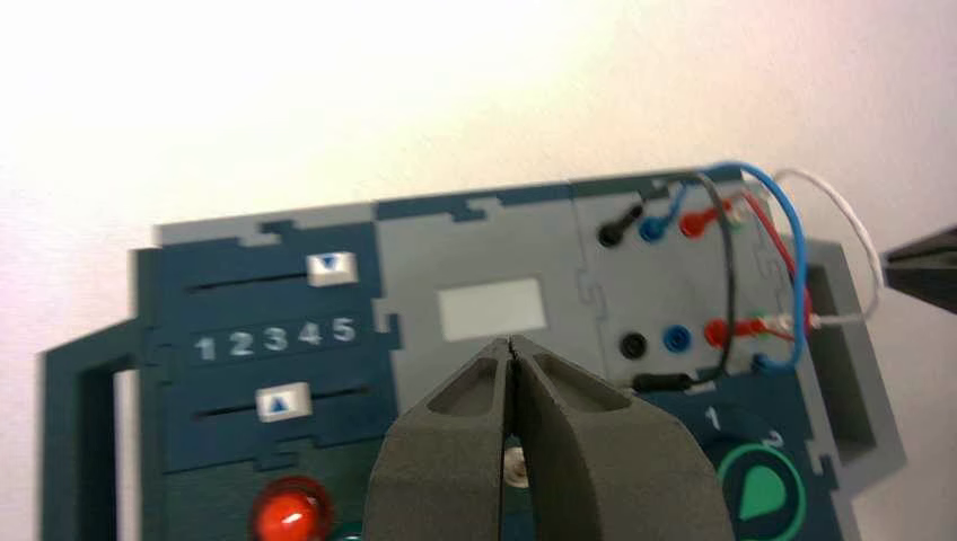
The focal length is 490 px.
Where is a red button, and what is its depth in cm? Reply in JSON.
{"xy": [293, 506], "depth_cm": 19.7}
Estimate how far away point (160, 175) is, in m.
0.315
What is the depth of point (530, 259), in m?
0.240
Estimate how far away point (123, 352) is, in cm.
21.0
